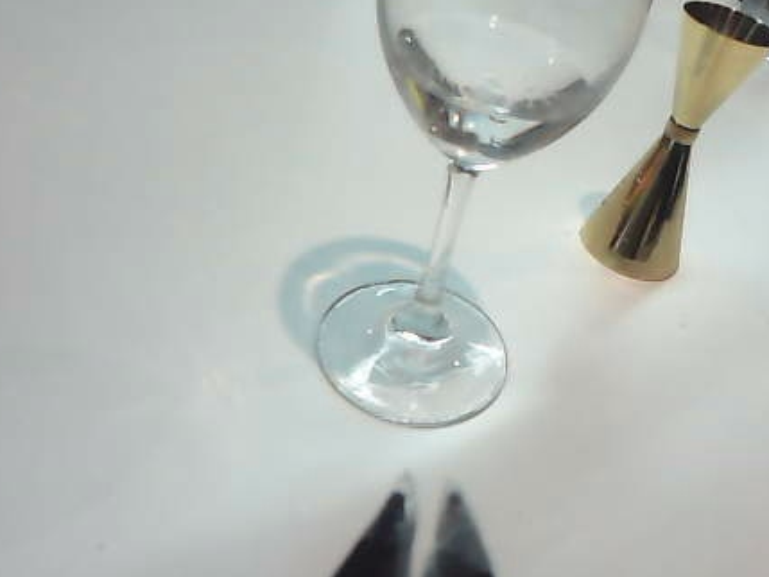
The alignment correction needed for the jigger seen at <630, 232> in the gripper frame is 7 cm right and 12 cm down.
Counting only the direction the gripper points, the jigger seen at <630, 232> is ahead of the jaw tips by 26 cm.
